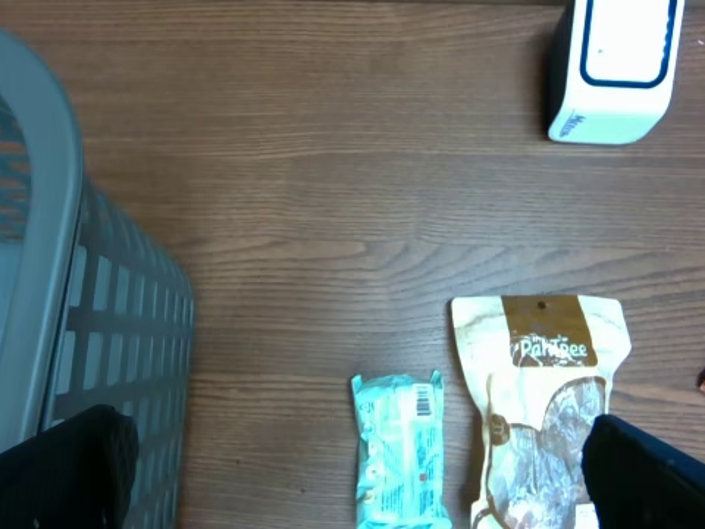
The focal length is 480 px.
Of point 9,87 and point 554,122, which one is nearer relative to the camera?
point 9,87

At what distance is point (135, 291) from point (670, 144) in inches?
19.05

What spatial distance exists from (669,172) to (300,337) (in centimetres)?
38.0

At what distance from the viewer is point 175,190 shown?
1.490 feet

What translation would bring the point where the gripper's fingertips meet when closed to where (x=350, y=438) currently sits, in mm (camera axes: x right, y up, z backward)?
(-2, -116, -316)

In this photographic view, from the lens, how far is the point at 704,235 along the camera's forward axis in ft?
1.431

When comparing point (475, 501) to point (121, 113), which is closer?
point (475, 501)

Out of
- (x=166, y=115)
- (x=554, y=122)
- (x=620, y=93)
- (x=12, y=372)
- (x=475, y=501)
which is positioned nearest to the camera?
(x=12, y=372)

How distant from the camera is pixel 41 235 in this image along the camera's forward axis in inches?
5.26

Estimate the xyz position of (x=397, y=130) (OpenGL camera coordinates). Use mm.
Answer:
(43, 130, -461)

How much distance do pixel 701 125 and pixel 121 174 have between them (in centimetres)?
56.3

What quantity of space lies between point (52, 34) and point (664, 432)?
698 mm

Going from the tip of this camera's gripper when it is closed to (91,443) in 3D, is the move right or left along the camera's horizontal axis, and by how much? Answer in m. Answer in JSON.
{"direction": "left", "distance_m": 0.046}

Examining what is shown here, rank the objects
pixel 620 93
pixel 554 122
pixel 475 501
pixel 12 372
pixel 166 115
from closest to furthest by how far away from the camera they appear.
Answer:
1. pixel 12 372
2. pixel 475 501
3. pixel 620 93
4. pixel 554 122
5. pixel 166 115

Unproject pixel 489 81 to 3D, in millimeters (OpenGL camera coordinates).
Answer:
(135, 180, -468)

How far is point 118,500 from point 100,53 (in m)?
0.513

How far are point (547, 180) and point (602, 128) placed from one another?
6.4 centimetres

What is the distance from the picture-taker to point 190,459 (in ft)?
1.345

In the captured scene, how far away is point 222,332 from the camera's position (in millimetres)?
429

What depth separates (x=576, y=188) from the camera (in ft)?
1.466

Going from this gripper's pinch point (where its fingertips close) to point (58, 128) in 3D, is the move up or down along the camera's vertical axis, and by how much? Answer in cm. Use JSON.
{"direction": "up", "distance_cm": 7.3}

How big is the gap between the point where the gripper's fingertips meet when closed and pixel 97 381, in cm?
17.3

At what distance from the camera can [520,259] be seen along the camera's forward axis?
1.429 feet

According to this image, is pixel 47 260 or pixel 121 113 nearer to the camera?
pixel 47 260

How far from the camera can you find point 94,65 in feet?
1.578

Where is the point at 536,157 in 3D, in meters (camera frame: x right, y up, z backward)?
(0.176, 0.102, -0.453)

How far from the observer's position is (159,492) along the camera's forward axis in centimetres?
33.1
